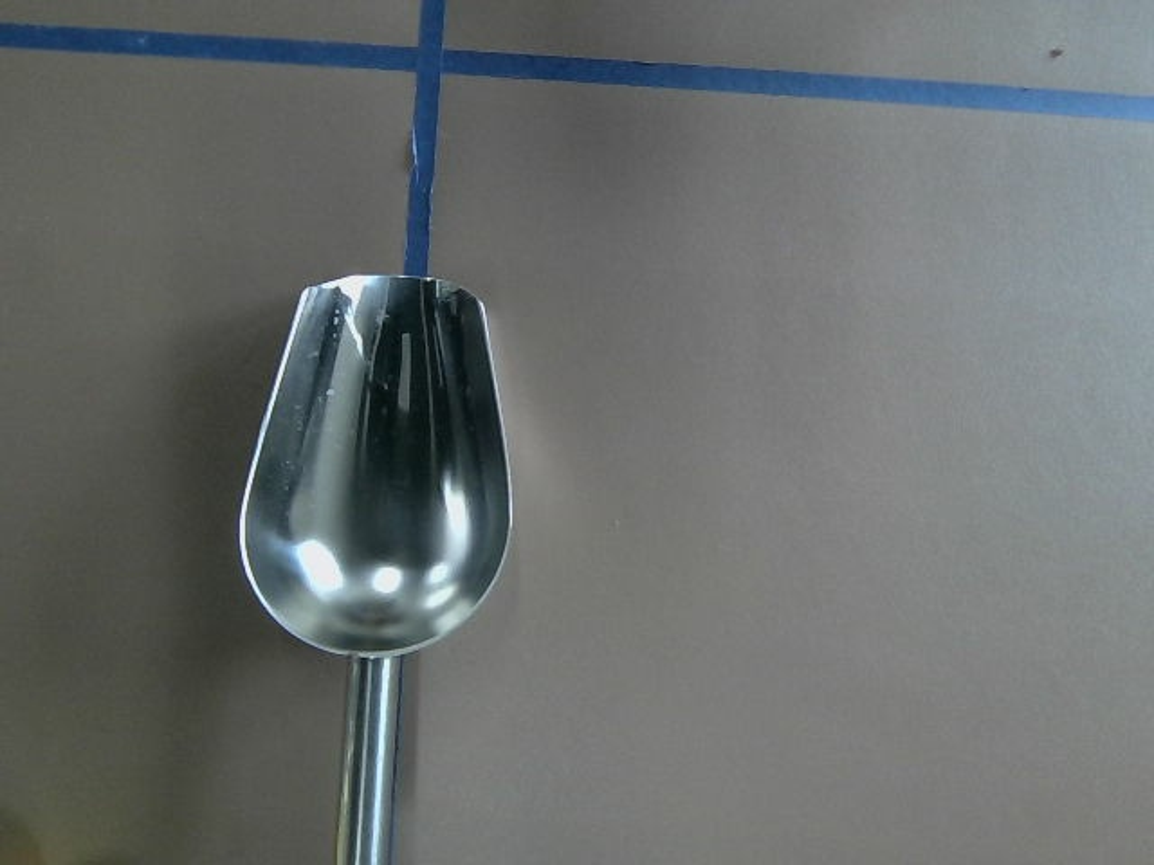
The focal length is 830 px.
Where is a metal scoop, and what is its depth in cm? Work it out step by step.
Position in the image: (374, 514)
Edge pixels: (240, 534), (483, 595)
Apparent span = sqrt((483 - 240)**2 + (595 - 534)**2) = 251 px
Physical span ~ 9.2 cm
Depth = focal length * physical span / apparent span = 830 * 9.2 / 251 = 30.4 cm
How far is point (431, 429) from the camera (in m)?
0.326
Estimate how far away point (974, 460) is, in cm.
35.3
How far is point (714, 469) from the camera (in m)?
0.351
